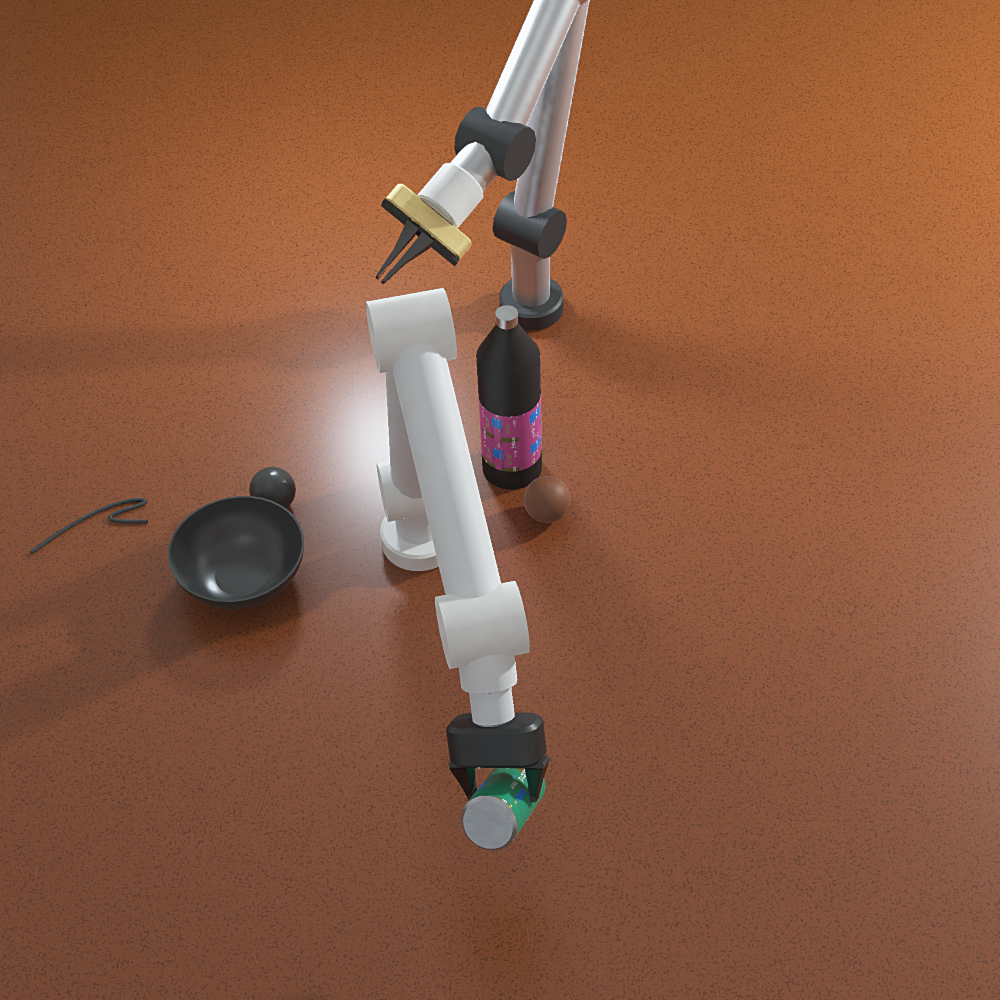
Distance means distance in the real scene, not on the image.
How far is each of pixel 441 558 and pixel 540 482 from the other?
0.54 meters

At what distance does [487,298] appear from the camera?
283.1 centimetres

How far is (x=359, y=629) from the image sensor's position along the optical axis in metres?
2.41

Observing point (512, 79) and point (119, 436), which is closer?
point (512, 79)

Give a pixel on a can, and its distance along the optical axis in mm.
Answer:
(498, 809), 1951 mm

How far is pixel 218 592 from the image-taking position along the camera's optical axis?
245.0cm

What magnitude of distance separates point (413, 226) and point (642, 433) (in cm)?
49.5

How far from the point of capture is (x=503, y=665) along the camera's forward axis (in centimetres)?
195.3

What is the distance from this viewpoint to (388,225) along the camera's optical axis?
9.691 ft

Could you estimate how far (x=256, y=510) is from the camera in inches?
98.26

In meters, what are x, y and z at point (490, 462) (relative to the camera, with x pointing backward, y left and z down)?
(-2.537, 0.014, -0.054)

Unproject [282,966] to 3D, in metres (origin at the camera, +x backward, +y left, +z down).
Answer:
(-2.088, 0.258, 0.554)

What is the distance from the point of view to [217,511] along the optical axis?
249.1cm

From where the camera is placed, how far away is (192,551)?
8.118 ft

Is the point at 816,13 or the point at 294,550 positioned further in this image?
the point at 816,13

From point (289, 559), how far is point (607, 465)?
0.49 metres

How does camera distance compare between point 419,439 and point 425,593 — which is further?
point 425,593

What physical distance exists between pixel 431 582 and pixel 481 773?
31.9 cm
